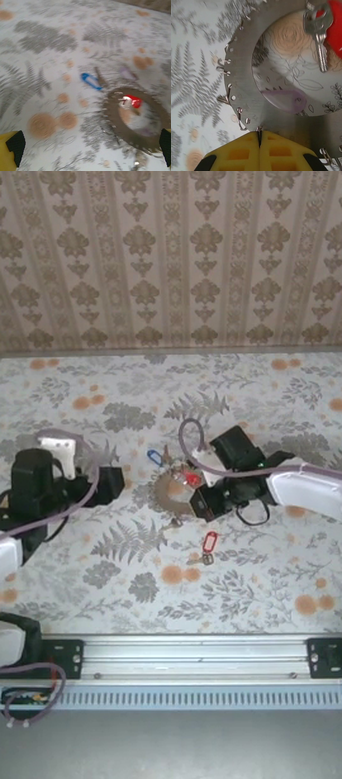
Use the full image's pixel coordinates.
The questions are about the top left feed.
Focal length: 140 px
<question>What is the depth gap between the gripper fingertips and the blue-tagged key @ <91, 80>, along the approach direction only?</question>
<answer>7.5 in</answer>
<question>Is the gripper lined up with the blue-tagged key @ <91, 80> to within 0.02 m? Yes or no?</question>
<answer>no</answer>
